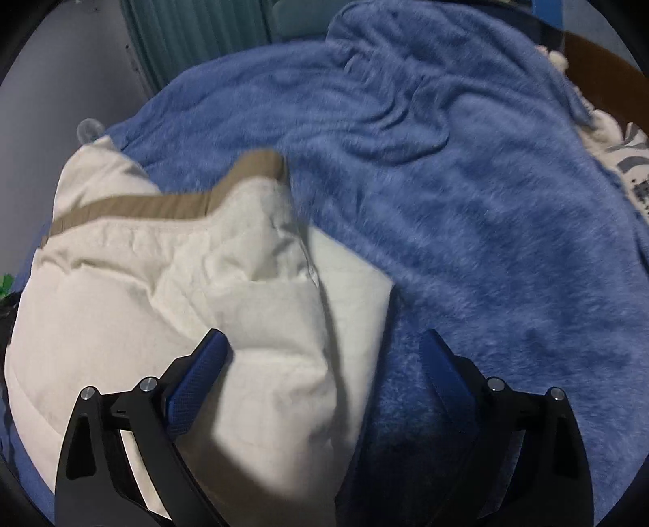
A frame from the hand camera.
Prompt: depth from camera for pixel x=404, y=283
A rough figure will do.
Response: About 157 mm

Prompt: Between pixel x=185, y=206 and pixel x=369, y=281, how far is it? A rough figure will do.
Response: About 132 mm

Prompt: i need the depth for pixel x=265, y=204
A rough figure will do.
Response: About 118 mm

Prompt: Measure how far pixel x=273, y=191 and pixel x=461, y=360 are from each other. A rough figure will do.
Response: About 116 mm

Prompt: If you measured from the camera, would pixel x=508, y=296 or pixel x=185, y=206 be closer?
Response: Pixel x=508, y=296

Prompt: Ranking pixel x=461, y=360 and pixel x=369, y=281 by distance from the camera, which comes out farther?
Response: Pixel x=369, y=281

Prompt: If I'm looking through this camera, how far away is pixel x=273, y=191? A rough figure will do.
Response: About 121 mm

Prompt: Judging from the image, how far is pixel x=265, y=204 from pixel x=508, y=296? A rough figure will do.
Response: About 151 mm

